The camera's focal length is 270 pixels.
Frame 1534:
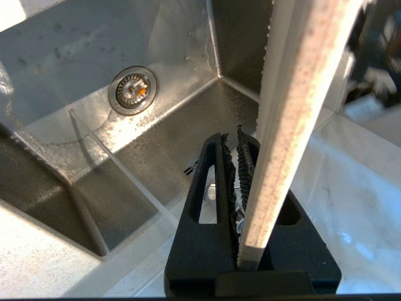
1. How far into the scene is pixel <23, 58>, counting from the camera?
436 millimeters
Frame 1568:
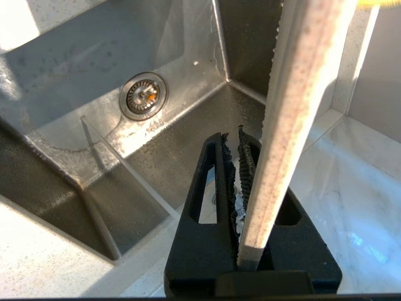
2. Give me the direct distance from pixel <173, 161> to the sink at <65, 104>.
257 millimeters
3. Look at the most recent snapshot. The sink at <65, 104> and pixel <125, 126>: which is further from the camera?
pixel <125, 126>
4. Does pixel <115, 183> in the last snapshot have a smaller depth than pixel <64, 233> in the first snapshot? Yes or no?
no
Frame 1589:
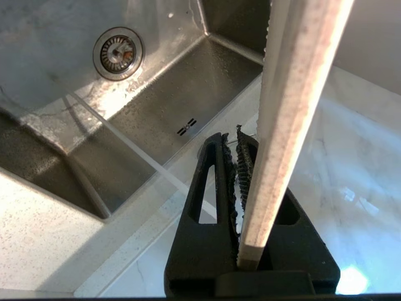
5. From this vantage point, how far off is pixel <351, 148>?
649 millimeters
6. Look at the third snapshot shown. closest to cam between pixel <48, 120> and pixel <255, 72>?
pixel <48, 120>
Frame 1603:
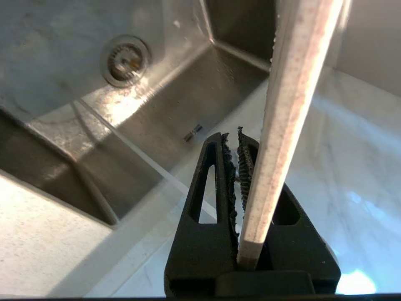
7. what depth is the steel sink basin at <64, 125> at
580 millimeters
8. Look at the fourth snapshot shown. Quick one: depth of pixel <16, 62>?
459 millimeters
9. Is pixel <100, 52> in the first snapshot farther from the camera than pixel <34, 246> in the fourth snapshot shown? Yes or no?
yes
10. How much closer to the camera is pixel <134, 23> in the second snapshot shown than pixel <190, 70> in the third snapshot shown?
176 millimeters
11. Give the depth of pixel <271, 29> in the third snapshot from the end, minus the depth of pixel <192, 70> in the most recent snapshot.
-170 millimeters
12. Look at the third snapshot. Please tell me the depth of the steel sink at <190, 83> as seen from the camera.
665 millimeters
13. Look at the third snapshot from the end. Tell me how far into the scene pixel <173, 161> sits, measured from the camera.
637 millimeters
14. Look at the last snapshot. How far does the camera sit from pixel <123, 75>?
611 millimeters
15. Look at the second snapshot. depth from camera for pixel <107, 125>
593 millimeters
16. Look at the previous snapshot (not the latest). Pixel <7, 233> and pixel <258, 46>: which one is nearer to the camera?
pixel <7, 233>
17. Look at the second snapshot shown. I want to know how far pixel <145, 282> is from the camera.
581 millimeters
